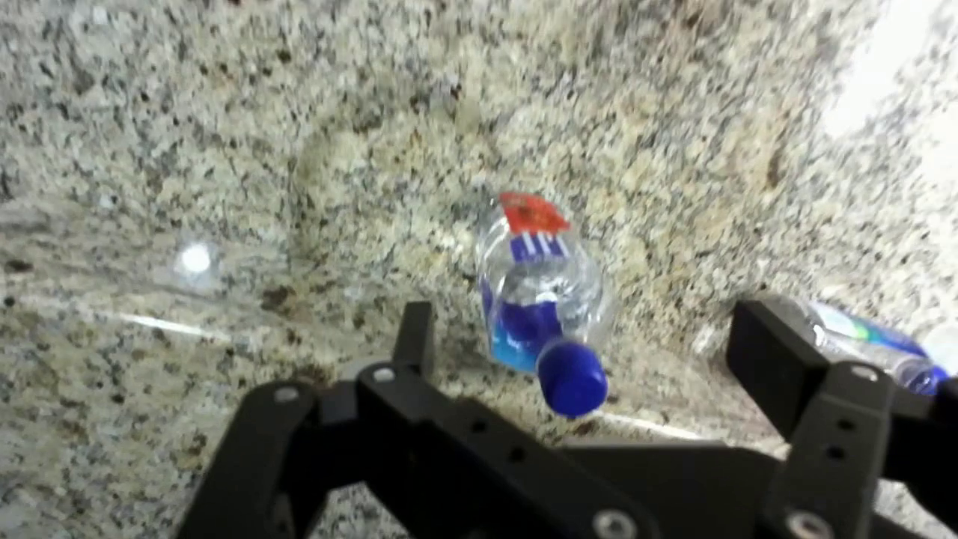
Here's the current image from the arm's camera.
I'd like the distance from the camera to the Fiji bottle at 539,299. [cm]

29.1

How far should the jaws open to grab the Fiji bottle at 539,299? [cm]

6.8

